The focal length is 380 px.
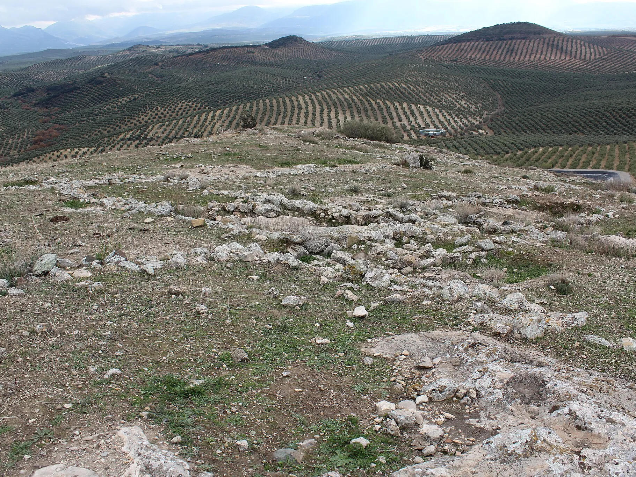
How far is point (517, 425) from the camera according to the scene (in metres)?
3.10

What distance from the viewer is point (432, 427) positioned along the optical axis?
3.18m

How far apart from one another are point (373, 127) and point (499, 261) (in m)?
25.0

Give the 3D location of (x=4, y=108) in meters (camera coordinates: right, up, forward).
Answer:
(-63.80, 26.40, 78.59)

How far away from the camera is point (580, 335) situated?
4516 mm

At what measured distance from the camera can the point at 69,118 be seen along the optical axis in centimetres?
6479

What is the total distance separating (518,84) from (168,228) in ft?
289

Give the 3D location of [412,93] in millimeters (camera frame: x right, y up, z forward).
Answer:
(18050, 27476, 71467)

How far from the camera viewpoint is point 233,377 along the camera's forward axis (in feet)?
12.1

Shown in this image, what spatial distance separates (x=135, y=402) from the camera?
3.22 m

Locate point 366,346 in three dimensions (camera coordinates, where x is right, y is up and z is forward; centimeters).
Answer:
(57, -125, 437)

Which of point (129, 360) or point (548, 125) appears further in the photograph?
point (548, 125)

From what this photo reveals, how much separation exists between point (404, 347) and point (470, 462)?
1631 millimetres

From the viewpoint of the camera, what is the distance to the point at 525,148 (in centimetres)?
3989

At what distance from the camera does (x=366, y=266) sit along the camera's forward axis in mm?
6354

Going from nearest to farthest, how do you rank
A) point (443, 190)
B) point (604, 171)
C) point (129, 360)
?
1. point (129, 360)
2. point (443, 190)
3. point (604, 171)

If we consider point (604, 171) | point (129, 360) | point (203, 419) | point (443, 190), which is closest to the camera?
point (203, 419)

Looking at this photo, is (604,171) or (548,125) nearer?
(604,171)

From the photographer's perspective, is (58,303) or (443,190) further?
(443,190)

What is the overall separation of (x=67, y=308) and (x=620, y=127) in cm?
6364

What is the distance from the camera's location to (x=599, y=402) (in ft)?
10.6

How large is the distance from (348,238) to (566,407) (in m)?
5.11

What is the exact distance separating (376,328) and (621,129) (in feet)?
198
